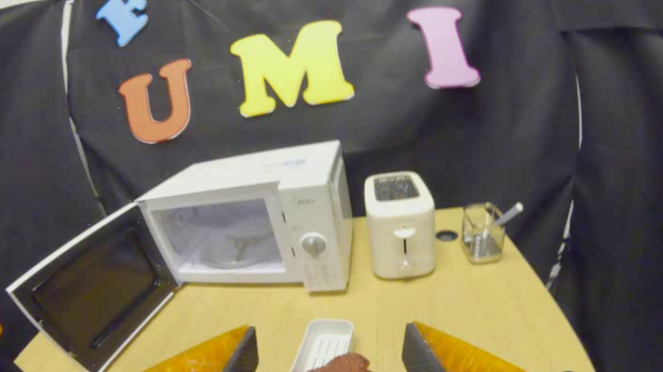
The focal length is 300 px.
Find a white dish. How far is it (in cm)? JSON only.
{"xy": [326, 344], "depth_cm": 42.5}
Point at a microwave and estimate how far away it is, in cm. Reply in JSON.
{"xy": [243, 221], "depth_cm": 79.0}
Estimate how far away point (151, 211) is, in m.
0.566
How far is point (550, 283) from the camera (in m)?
1.005
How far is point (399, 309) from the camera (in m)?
0.491
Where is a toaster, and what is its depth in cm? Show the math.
Pixel: (400, 205)
Opposite edges: (368, 228), (434, 220)
Size in pixels = sqrt((434 - 368)^2 + (228 - 220)^2) = 66 px
Actual size: about 12.4 cm
Depth = focal length * actual size / size in pixels = 300 * 12.4 / 66 = 56.4 cm
